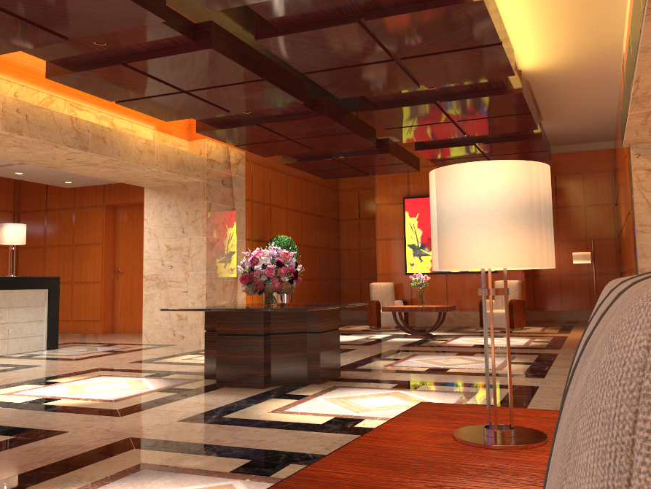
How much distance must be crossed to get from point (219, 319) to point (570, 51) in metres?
6.29

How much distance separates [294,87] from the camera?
26.3 feet

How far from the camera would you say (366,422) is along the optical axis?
4.54 meters

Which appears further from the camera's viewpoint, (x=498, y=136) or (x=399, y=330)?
(x=399, y=330)

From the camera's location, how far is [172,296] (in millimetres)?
11222

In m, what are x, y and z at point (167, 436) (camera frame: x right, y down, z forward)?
(-1.02, 1.24, 4.25)

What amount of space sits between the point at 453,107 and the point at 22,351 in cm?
728

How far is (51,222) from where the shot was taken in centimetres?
1416

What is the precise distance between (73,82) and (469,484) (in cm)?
710

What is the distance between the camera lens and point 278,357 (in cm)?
624

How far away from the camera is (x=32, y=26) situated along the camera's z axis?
571 centimetres

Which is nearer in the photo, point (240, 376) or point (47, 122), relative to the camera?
point (240, 376)

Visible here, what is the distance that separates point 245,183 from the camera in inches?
484

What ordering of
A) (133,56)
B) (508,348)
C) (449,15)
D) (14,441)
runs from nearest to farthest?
(508,348) < (14,441) < (449,15) < (133,56)

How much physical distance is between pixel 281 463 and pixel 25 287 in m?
7.66

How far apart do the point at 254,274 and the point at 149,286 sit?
5.40 m

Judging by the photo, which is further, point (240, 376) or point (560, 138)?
point (560, 138)

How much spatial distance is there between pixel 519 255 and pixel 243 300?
10686mm

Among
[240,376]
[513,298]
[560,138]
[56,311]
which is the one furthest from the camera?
[560,138]

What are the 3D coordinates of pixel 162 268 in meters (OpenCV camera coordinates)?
(-2.83, 0.41, 11.33)

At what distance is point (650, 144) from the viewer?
838 cm

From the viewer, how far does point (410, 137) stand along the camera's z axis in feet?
33.9

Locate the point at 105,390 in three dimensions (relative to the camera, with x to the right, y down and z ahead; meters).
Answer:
(-2.06, 1.37, 6.15)
